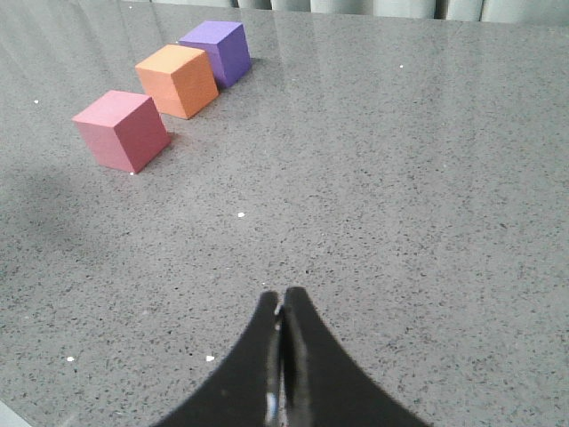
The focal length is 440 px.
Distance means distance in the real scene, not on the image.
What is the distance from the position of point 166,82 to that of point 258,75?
0.13 m

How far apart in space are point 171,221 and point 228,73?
9.53 inches

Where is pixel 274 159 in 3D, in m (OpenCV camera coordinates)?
(-0.007, -0.044, 0.441)

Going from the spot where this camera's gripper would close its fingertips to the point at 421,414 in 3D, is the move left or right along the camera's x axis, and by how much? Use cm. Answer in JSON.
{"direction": "right", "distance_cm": 7.6}

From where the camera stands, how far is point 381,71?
53.4 centimetres

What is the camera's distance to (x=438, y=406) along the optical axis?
25.1 cm

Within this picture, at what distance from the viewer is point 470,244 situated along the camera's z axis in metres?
0.33

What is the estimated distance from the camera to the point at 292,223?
37.3cm

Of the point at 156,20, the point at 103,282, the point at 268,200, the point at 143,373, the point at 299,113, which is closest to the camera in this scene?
the point at 143,373

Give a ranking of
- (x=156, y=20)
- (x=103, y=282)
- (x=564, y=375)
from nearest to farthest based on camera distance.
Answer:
(x=564, y=375), (x=103, y=282), (x=156, y=20)

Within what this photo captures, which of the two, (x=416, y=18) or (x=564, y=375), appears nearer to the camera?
(x=564, y=375)

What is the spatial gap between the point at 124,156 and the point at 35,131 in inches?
7.90

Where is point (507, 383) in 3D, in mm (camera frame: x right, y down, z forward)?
(130, 104, 254)

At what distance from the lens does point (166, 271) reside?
0.36 meters

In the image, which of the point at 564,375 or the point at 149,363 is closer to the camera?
the point at 564,375

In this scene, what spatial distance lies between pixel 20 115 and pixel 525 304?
2.072 ft

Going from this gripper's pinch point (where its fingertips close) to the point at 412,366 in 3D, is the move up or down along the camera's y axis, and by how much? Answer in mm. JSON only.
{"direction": "down", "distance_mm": 68}

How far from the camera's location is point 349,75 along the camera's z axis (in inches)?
21.23

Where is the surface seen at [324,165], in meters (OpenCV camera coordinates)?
(0.041, -0.037, 0.423)

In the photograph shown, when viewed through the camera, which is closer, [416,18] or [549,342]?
[549,342]

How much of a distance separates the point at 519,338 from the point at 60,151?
496mm

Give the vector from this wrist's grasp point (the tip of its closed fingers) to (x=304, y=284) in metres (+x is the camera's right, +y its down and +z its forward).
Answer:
(0.014, 0.028, 0.210)

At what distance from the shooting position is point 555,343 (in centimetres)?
26.6

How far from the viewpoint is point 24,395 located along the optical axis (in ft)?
0.98

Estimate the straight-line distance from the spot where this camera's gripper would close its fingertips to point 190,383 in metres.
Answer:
0.20

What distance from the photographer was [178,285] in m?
0.34

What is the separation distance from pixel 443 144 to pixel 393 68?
0.16 m
